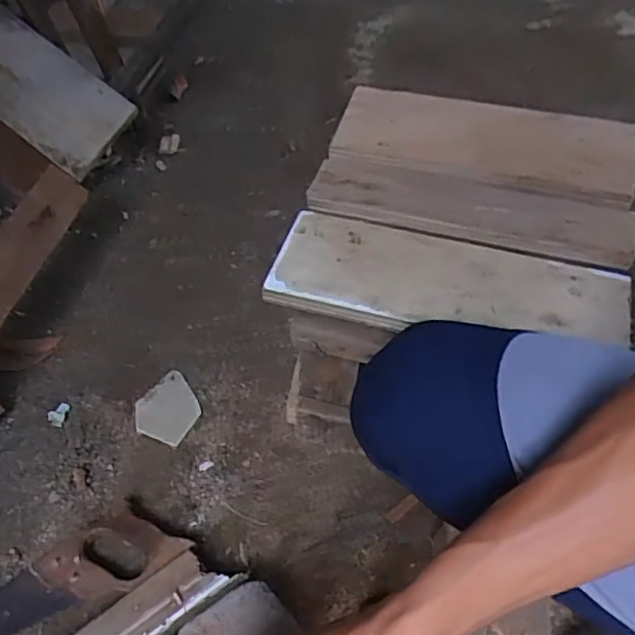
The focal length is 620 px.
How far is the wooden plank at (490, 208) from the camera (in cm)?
53.8
